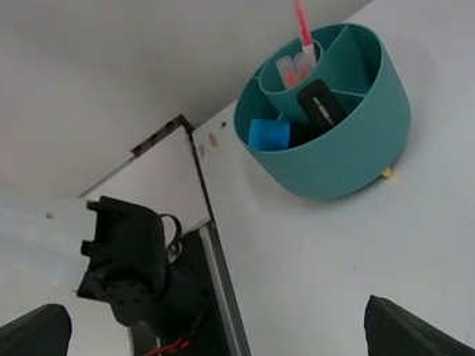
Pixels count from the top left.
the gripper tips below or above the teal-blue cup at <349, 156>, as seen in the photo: below
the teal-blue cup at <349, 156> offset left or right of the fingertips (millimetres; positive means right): +102
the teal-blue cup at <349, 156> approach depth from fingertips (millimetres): 262
